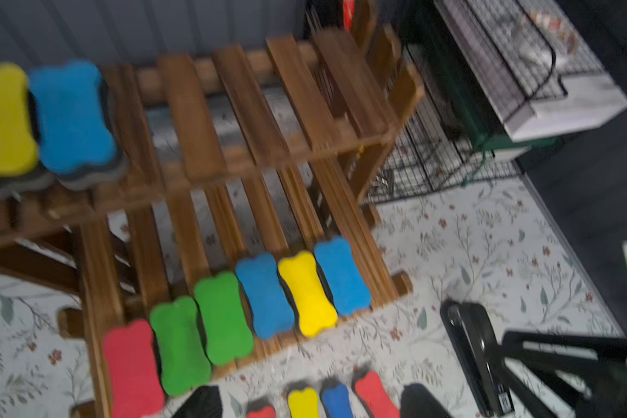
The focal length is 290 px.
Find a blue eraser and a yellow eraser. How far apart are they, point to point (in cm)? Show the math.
Blue eraser: at (333, 252), depth ~ 28.1 cm
Yellow eraser: at (296, 268), depth ~ 26.8 cm
Difference in the image plane ~ 3.8 cm
Depth difference = 28.1 - 26.8 = 1.3 cm
Distance = sqrt(difference in the image plane**2 + depth difference**2) = sqrt(3.8**2 + 1.3**2) = 4.0 cm
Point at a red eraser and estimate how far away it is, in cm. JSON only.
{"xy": [138, 393], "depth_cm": 22.0}
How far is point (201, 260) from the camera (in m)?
0.281
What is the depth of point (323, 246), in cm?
28.2
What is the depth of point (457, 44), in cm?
45.1
